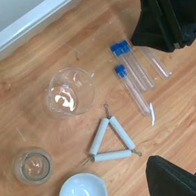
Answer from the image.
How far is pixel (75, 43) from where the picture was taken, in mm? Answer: 433
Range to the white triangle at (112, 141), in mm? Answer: 422
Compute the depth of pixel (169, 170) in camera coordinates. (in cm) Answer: 12.1
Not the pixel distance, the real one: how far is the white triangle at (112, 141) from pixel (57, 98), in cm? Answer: 9.9
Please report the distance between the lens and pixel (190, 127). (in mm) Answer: 467
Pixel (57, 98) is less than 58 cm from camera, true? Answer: yes
